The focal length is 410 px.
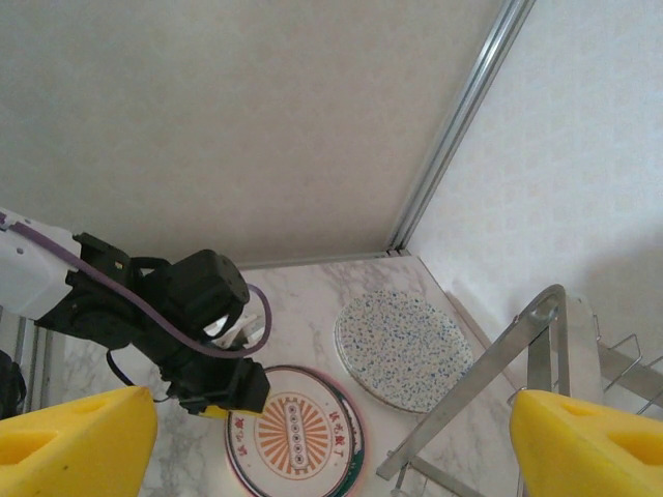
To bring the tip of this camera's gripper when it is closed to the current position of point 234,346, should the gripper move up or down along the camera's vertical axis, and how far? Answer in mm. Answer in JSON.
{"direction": "down", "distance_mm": 74}

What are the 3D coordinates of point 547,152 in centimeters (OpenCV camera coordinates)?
(34.7, -16.0, 65.0)

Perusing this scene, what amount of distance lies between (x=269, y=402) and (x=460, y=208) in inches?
20.98

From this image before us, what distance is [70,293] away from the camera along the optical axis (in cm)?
31.4

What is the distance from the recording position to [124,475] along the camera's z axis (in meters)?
0.081

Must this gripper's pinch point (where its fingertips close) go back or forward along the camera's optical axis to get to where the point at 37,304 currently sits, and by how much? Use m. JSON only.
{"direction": "forward", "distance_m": 0.212}

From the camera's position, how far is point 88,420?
0.073 m

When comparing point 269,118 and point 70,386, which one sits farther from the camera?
point 269,118

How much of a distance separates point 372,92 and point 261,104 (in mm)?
197

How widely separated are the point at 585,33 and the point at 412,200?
43.6 cm

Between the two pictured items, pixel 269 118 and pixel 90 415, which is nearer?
pixel 90 415

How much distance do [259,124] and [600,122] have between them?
1.654 feet

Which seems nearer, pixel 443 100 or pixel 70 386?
pixel 70 386

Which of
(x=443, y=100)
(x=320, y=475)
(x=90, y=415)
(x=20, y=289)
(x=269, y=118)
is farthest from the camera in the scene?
(x=443, y=100)

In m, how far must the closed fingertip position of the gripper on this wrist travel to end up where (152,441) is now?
0.043

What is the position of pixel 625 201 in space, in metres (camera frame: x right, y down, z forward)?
(0.401, -0.069, 0.550)

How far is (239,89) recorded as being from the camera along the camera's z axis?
0.599m

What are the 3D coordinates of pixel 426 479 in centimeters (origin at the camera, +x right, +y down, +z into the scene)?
(13.2, 31.7, 56.3)

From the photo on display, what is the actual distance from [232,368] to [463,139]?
2.080ft

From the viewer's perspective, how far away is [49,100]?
508 mm

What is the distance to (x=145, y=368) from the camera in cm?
57.6

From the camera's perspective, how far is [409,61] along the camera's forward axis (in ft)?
2.245

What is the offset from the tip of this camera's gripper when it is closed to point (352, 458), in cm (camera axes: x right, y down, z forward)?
(2.8, 23.9, 44.7)

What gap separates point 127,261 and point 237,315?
11.4cm

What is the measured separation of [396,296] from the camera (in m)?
0.806

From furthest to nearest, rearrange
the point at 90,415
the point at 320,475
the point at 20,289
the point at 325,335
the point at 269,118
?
the point at 325,335 > the point at 269,118 > the point at 320,475 > the point at 20,289 > the point at 90,415

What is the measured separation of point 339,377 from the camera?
654mm
